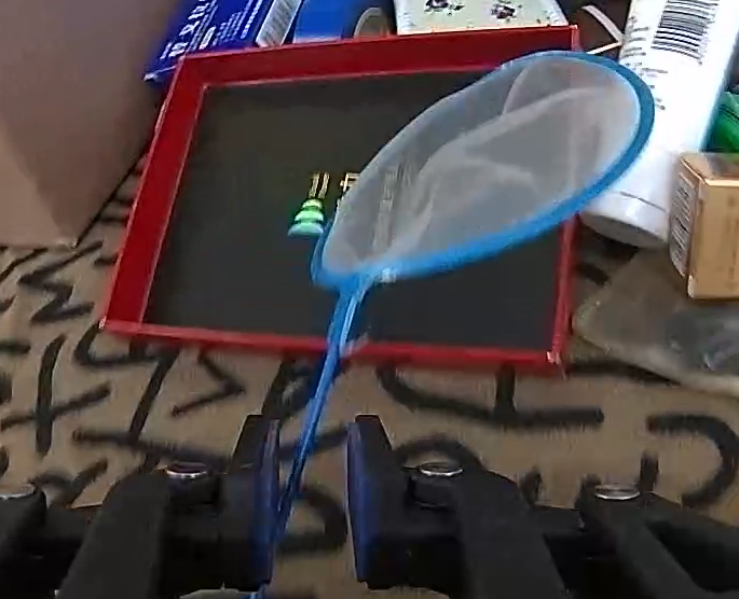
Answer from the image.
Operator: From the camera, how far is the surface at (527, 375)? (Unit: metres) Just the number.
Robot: 0.209
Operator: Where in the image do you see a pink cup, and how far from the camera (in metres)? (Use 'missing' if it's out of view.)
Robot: missing
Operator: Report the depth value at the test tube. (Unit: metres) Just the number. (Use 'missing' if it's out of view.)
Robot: missing
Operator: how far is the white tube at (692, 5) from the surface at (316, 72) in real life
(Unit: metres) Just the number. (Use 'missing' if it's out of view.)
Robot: 0.124
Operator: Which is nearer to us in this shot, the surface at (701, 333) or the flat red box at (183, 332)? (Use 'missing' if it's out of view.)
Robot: surface at (701, 333)
